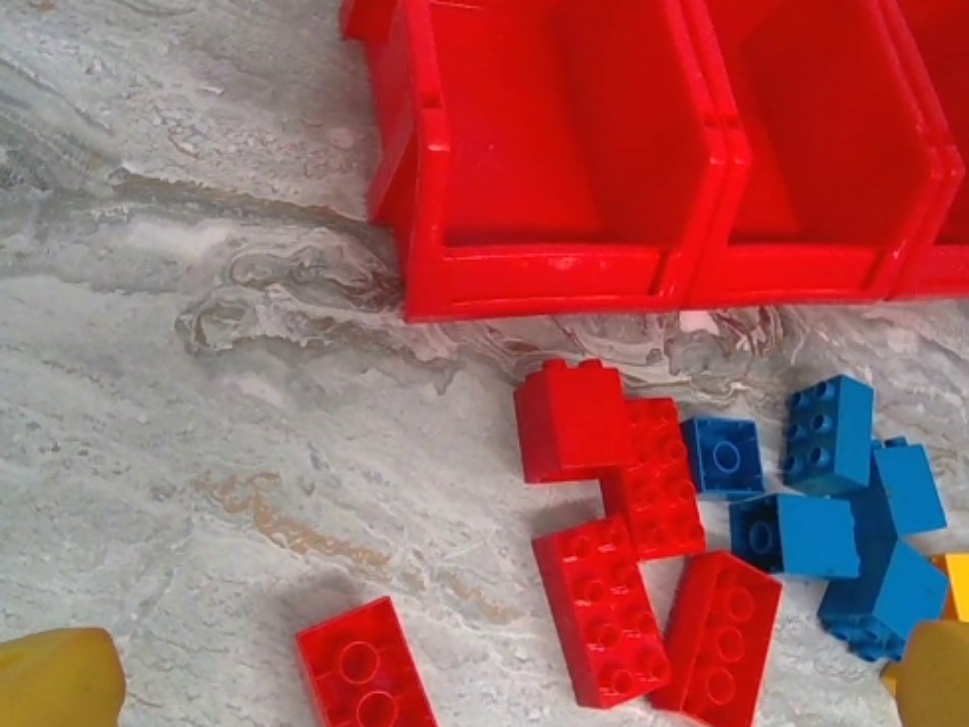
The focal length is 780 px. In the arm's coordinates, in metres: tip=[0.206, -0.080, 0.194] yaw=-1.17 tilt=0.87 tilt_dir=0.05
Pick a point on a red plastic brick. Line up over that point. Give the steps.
Red plastic brick: at (373, 712)
Going straight down, the gripper lands at: (304, 668)
Gap right in the image ≈ 0.022 m
Gap up in the image ≈ -0.013 m
Image right, in the arm's axes = (cos(yaw), sin(yaw)) = (cos(-1.17), sin(-1.17)) = (0.390, -0.921)
Image up, in the arm's axes = (-sin(yaw), cos(yaw)) = (0.921, 0.390)
Move = gap right × image right + gap up × image up = 0.022 × (0.390, -0.921) + (-0.013) × (0.921, 0.390) = (-0.003, -0.025) m
New position = tip + move = (0.206, -0.080) + (-0.003, -0.025) = (0.203, -0.105) m
Distance to move = √((-0.003)² + (-0.025)²) = 0.025 m
Lined up before moving (within 0.02 m)? 0.025 ≥ 0.02, so no
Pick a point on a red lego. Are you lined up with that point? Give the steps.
Red lego: at (726, 599)
Going straight down, the gripper lands at: (304, 668)
Gap right in the image ≈ 0.157 m
Gap up in the image ≈ 0.025 m
Image right, in the arm's axes = (cos(yaw), sin(yaw)) = (cos(-1.17), sin(-1.17)) = (0.390, -0.921)
Image up, in the arm's axes = (-sin(yaw), cos(yaw)) = (0.921, 0.390)
Move = gap right × image right + gap up × image up = 0.157 × (0.390, -0.921) + 0.025 × (0.921, 0.390) = (0.084, -0.135) m
New position = tip + move = (0.206, -0.080) + (0.084, -0.135) = (0.290, -0.215) m
Distance to move = √(0.084² + (-0.135)²) = 0.159 m
Lined up (within 0.02 m)? 0.159 ≥ 0.02, so no
